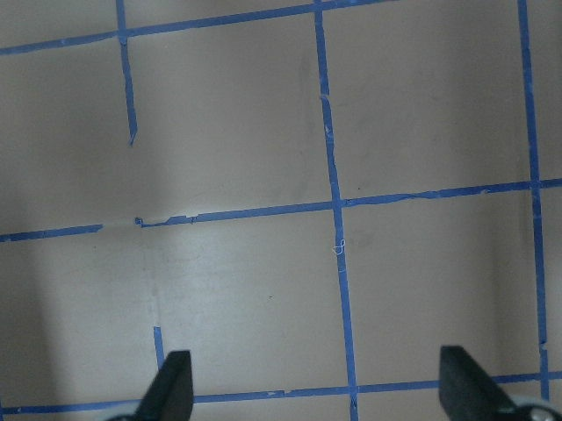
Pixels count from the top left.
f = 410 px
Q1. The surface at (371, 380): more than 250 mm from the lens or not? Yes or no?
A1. Yes

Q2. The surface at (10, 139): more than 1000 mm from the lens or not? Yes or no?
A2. No

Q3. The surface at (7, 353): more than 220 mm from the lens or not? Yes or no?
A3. Yes

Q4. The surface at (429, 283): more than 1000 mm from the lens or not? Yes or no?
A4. No

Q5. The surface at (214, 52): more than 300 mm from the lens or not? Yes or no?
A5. Yes

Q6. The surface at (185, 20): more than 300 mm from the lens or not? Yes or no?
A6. Yes

